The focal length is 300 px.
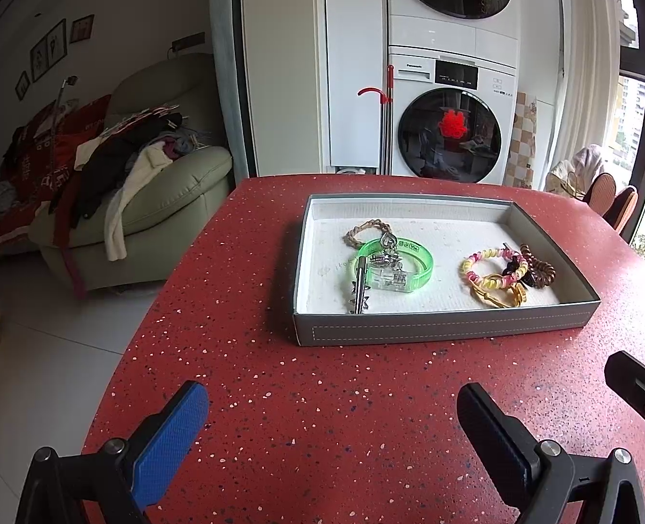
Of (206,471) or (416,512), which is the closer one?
(416,512)

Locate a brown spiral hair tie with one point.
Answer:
(540,270)

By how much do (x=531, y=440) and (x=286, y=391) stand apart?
16.3 cm

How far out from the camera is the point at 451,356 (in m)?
0.205

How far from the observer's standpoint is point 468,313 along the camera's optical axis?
0.195 meters

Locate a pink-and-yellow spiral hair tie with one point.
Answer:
(487, 267)

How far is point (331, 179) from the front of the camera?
1.706 feet

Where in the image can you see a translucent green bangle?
(420, 267)

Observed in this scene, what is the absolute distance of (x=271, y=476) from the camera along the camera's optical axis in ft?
0.463

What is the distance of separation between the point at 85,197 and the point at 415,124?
1.352 meters

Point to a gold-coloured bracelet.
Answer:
(502, 296)

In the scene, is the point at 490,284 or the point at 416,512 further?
the point at 490,284

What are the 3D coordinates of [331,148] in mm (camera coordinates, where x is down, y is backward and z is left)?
(-546, -1351, -40)

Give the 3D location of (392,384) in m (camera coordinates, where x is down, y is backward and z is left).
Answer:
(0.084, -0.190, -0.048)

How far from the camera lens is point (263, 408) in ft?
0.593

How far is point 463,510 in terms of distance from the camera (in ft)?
0.362

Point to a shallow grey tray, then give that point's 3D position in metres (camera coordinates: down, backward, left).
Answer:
(444,328), at (0.048, -0.205, -0.091)

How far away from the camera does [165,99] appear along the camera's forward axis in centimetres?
120.3

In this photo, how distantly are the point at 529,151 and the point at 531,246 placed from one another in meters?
1.264

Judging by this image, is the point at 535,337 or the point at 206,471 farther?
the point at 535,337

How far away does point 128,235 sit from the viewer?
89.4 centimetres

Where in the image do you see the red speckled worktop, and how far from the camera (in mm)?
(328, 450), 153 mm

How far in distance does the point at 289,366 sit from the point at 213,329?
0.082 m
